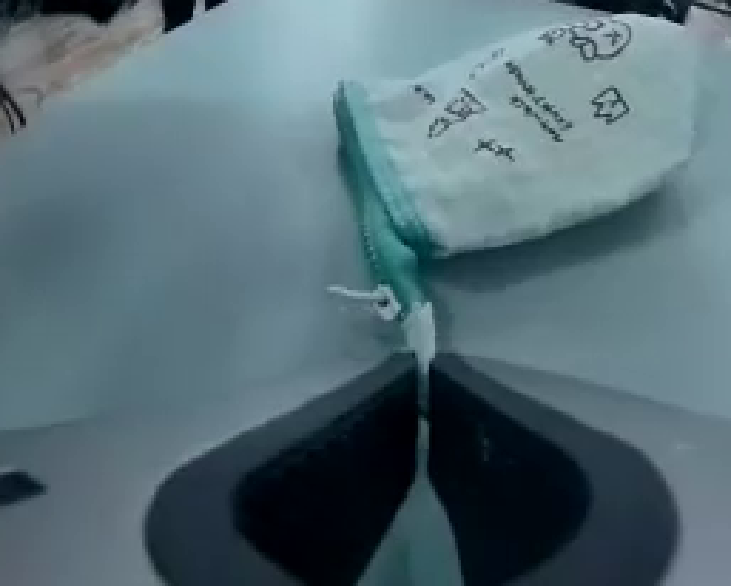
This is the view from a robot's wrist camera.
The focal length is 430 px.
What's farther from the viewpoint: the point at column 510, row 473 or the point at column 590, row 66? point at column 590, row 66
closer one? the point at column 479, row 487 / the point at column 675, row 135 point at column 479, row 487
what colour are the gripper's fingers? black and dark grey
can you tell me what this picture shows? a gripper has its two dark fingers closed around the end of a green strip on a pale zip pouch with black drawings, which is lying on a smooth greyish surface.
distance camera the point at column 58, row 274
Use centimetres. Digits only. 16.2
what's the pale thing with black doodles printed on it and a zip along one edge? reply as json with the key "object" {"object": "zip pouch"}
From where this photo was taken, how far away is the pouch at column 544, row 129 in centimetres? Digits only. 17.1
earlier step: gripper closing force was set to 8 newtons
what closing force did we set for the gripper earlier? it was set to 8 newtons.
